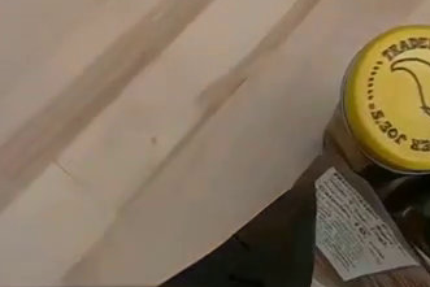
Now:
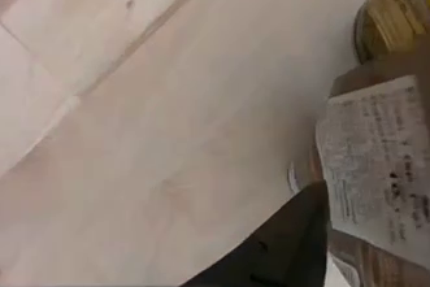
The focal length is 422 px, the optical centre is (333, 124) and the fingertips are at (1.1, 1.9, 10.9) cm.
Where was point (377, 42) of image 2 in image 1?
[338, 153]
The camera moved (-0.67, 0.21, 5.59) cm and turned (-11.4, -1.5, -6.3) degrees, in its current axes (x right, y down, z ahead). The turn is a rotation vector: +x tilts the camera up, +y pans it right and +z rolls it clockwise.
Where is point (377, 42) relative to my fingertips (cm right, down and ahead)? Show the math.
Same point in image 1: (338, 153)
Lens distortion: small
With the camera's turn undone = (338, 153) rotated by (11.4, 1.5, 6.3) degrees = (351, 70)
Shift in y = 70 - 42 = 28 px
Pixels from centre = 70 - 124 = -54 px
Depth = (focal length · move down - pixels from centre · move ahead) / shift = (422 · 0.21 - (-54) · 5.59) / 28 = (88.62 - (-301.86)) / 28 = 390.48 / 28 = 13.9 cm
Right of the camera = (x - centre x) · depth / focal length = (377 - 333) · 13.9 / 422 = 1.4 cm
Down from the camera = (y - centre y) · depth / focal length = (42 - 124) · 13.9 / 422 = -2.7 cm
Offset = (right, down, depth) - fingertips = (1.4, -2.7, 13.9) - (1.1, 1.9, 10.9) = (0.3, -4.6, 3.0) cm
If I closed now, would that point be between the fingertips? no
